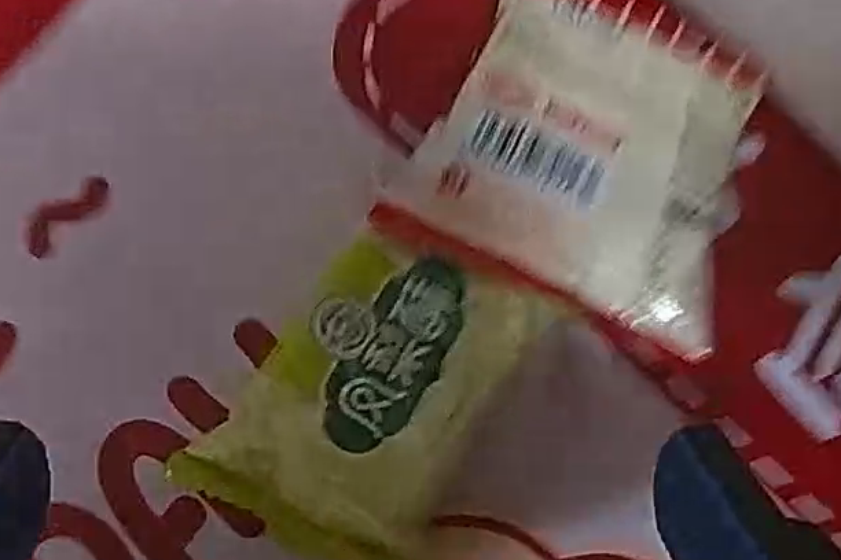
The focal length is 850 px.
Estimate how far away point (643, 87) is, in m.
0.170
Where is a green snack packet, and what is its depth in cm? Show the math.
Position in the image: (344, 438)
Edge pixels: (280, 539), (434, 255)
Apparent span = sqrt((434 - 280)^2 + (539 - 255)^2) = 323 px
Physical span ≈ 5.6 cm
Distance from the camera = focal length * physical span / apparent span = 850 * 5.6 / 323 = 14.7 cm
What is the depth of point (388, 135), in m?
0.179
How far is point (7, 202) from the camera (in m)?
0.167
